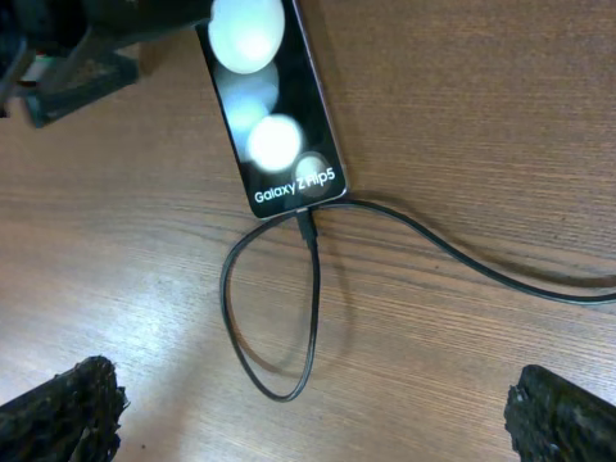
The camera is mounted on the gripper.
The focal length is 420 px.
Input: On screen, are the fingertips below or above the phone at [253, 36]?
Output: Below
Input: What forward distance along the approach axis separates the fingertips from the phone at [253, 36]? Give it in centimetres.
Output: Roughly 21.0 centimetres
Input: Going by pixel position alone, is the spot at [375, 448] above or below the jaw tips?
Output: Below
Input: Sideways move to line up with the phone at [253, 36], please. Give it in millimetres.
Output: Left 42 millimetres
